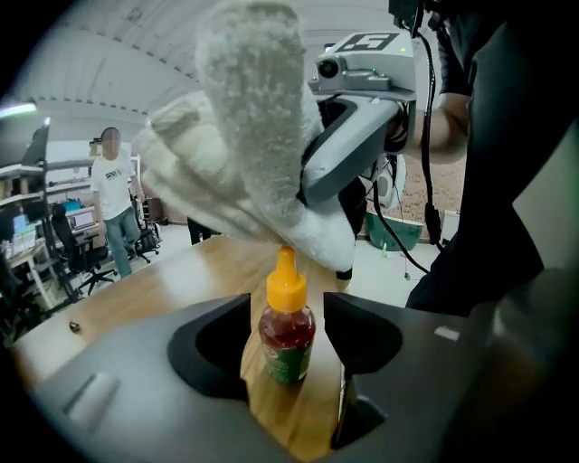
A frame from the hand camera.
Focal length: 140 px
Give me the depth of pixel (326,155). (Unit: millimetres) -> 84 millimeters or so.
Depth reading at pixel (181,268)? (Unit: millimetres) -> About 360 millimeters from the camera.
Between pixel (405,244) and pixel (259,354), what's closest to the camera? -> The nearer one is pixel (259,354).
Estimate the camera's range to pixel (371,176). (Unit: millimetres) -> It's roughly 137 millimeters from the lens.
Depth estimate for pixel (196,280), please. (Unit: millimetres) -> Estimated at 313 millimeters.
Quick one: depth of pixel (365,239)? (Unit: millimetres) -> I'd estimate 2755 millimeters.
Taking depth into account, what's the distance between pixel (371,176) and pixel (259,354)? (Unit: millimetres) -> Around 285 millimeters.
Taking depth into account, what's the distance between pixel (326,155) and pixel (405,244)? (Unit: millimetres) -> Best guess: 3066 millimeters.
